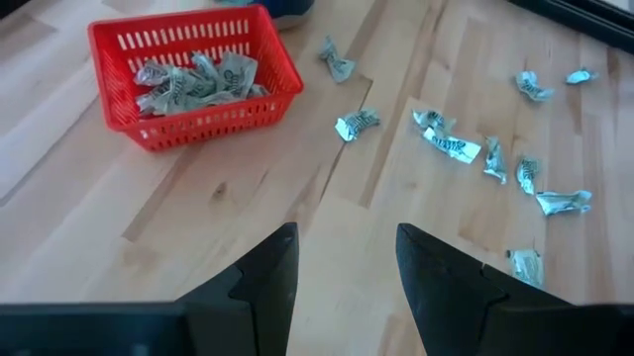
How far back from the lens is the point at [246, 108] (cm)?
26.5 cm from the camera.
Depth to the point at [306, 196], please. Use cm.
Its depth is about 29.2 cm.
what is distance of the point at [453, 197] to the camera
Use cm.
The camera is 32.0 cm from the point at [453, 197].
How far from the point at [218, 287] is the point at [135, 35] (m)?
Around 0.300 m, point to point.
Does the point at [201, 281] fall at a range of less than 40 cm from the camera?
yep
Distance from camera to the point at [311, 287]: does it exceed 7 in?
yep
